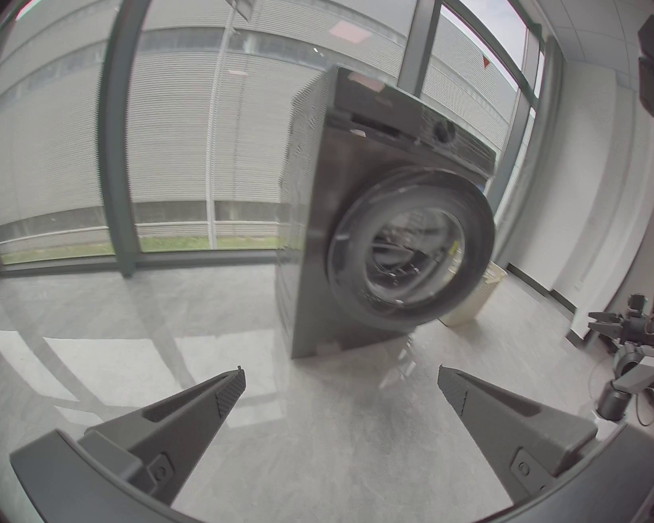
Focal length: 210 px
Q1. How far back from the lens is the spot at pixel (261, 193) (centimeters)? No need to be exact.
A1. About 108 cm.

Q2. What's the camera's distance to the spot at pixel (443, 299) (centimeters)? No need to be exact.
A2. About 58 cm.

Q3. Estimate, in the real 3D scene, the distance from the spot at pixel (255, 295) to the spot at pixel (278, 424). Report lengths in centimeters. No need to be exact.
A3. About 60 cm.

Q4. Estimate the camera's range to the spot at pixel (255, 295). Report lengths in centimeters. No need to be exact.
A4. About 97 cm.

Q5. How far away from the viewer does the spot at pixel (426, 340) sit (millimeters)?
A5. About 891 mm.

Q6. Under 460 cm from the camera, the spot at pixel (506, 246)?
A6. Yes.

